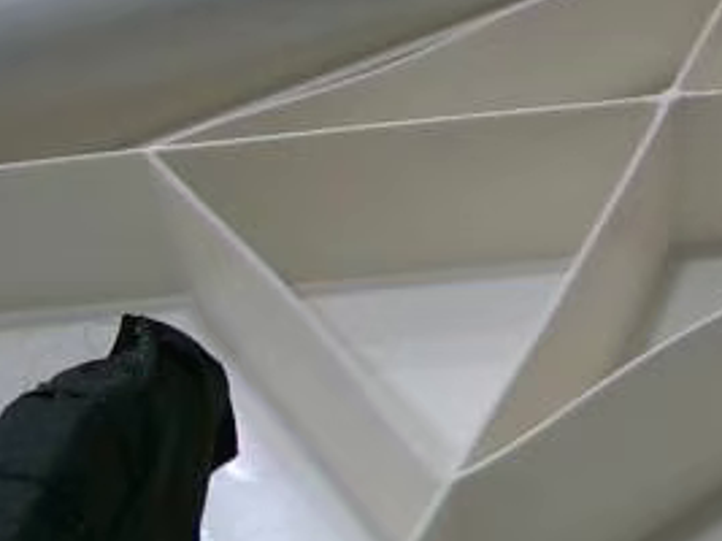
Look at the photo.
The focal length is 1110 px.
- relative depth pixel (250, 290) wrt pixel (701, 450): 4 cm
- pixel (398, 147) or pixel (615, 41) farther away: Pixel (615, 41)
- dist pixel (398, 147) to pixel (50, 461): 14 cm
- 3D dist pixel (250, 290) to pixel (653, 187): 7 cm
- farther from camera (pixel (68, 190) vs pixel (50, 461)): Pixel (68, 190)
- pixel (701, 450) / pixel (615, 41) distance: 12 cm
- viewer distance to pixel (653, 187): 19 cm
